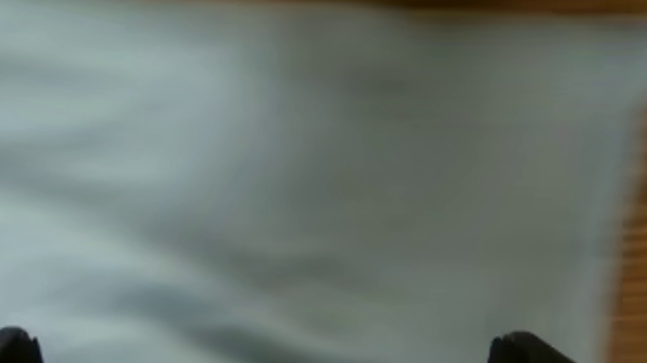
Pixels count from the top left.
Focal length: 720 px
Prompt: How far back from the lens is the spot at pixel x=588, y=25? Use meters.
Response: ~0.198 metres

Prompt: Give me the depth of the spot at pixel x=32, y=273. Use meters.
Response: ~0.242 metres

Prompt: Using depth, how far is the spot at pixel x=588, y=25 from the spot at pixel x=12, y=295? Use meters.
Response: ~0.204 metres

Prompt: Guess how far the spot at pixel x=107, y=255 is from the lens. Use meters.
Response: ~0.237 metres

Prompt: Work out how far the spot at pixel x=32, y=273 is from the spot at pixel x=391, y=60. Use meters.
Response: ~0.140 metres

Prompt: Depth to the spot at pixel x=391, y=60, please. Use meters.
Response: ~0.206 metres

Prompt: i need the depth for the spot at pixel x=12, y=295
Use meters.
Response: ~0.246 metres

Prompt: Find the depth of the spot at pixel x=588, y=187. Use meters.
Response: ~0.215 metres

